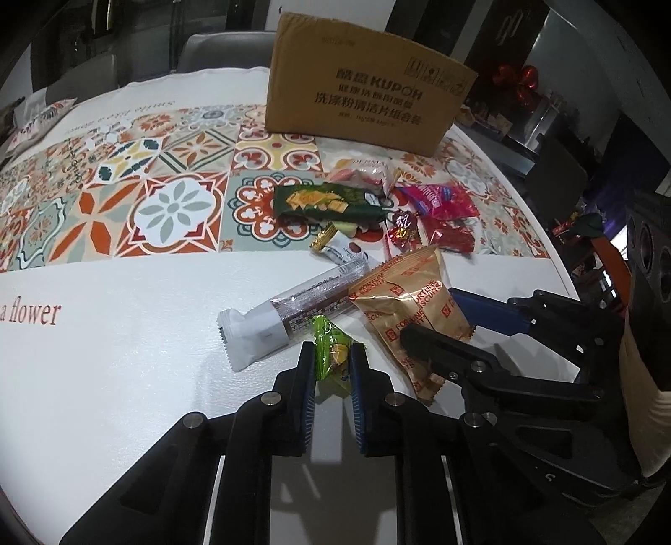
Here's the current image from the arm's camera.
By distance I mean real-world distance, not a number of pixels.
the spot at x=522, y=285 → the spot at x=377, y=462 length ... 23.8 cm
the spot at x=377, y=462 depth ... 12.1 cm
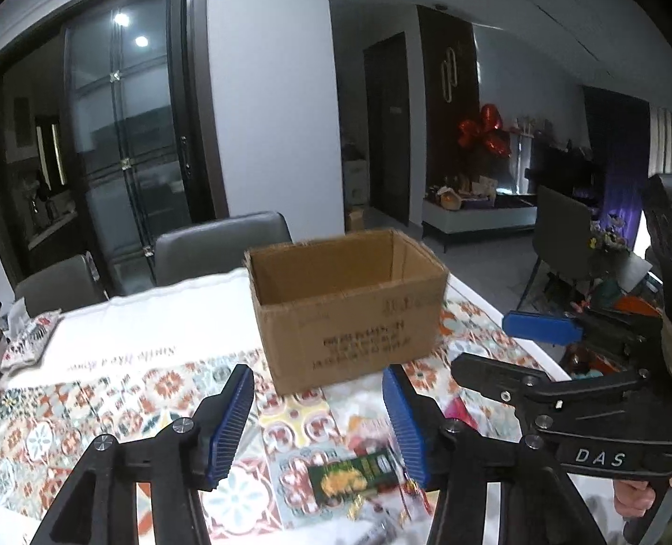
the spot at x=199, y=74 → the spot at x=260, y=70 length ... 28.0 cm
the spot at x=260, y=70 depth ... 106.8 cm
